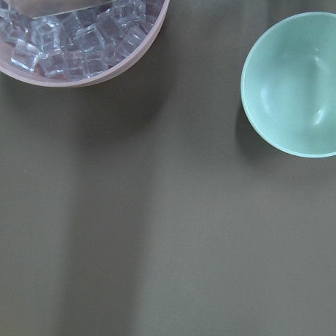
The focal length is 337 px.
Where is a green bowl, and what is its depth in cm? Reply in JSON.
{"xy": [315, 84], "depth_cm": 36.4}
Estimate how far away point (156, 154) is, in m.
0.383
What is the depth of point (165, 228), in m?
0.382
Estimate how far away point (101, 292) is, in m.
0.387
